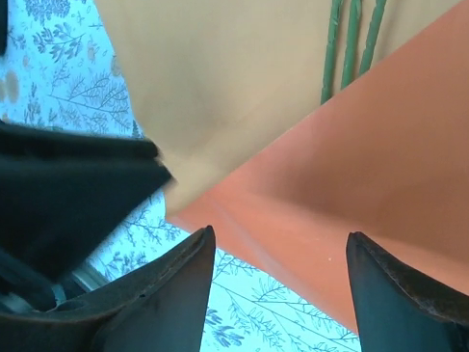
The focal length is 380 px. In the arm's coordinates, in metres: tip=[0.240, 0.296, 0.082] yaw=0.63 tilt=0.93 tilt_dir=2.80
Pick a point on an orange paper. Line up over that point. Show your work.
Orange paper: pixel (443, 157)
Where the gripper would land: (361, 211)
Gap right in the picture ≈ 0.041 m
Gap up in the picture ≈ 0.031 m
Picture right, in the arm's axes = (cos(yaw), sin(yaw)) = (cos(0.63), sin(0.63)) = (0.808, 0.589)
Picture up, in the arm's axes = (-sin(yaw), cos(yaw)) = (-0.589, 0.808)
Move = gap right × picture right + gap up × picture up = 0.041 × (0.808, 0.589) + 0.031 × (-0.589, 0.808) = (0.015, 0.049) m
Goal = tip + move = (0.240, 0.296) + (0.015, 0.049) = (0.255, 0.345) m
Length of the move = √(0.015² + 0.049²) = 0.051 m
Lined up before moving (within 0.02 m)? 0.051 ≥ 0.02, so no
